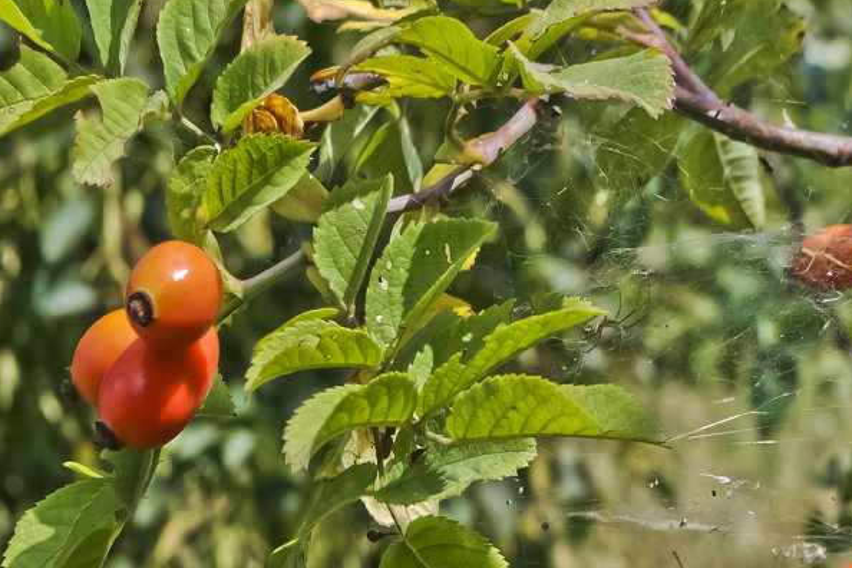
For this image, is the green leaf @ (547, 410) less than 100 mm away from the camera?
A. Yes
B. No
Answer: B.
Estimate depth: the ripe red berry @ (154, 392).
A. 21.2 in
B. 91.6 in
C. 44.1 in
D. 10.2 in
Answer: D.
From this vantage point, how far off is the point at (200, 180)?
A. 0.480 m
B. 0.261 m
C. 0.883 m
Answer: B.
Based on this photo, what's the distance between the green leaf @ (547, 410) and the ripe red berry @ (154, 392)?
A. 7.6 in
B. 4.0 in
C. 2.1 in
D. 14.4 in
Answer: C.
